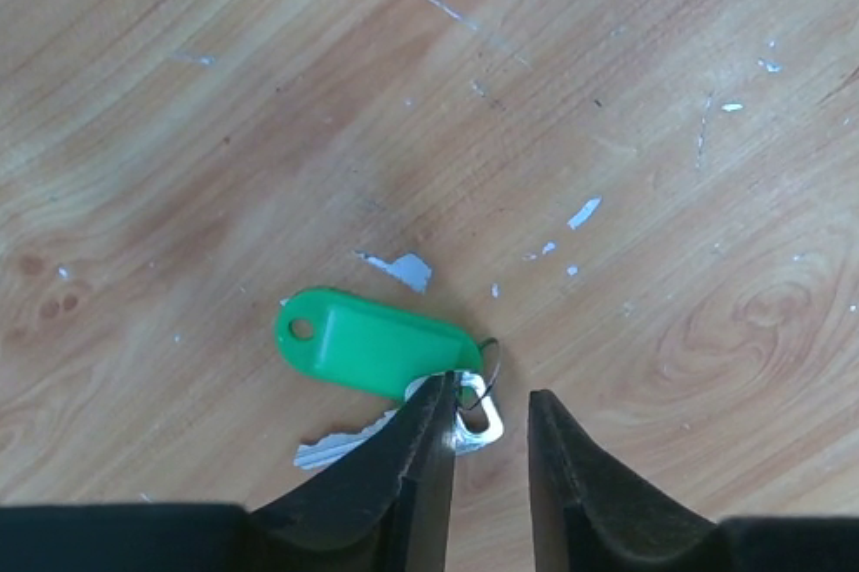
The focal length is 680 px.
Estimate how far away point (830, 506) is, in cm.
17.7
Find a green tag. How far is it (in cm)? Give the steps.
Location: (353, 341)
Endpoints: (276, 319), (447, 369)
Size in pixels = sqrt((447 - 276)**2 + (369 - 319)**2) = 178 px
Real size ~ 4.1 cm
Depth = focal length * real size / size in pixels = 680 * 4.1 / 178 = 15.7 cm
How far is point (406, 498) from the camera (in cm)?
8.3
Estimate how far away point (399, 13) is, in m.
0.14
